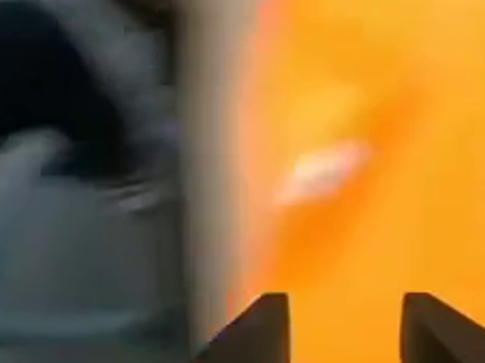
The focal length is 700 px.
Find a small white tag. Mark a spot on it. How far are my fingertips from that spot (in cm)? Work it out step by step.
Where the fingertips would meet: at (358, 319), depth ≈ 10.9 cm
Small white tag: at (325, 167), depth ≈ 23.2 cm
Ahead = object depth − fingertip depth = 23.2 − 10.9 = 12.3 cm
Right of the fingertips ≈ 0.1 cm
Down from the fingertips ≈ -3.0 cm
Straight-line distance = √(ahead² + right² + down²) = √(12.3² + 0.1² + (-3.0)²) = 12.7 cm
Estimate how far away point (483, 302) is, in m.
0.199
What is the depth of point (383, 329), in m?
0.207
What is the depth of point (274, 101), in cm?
24.9
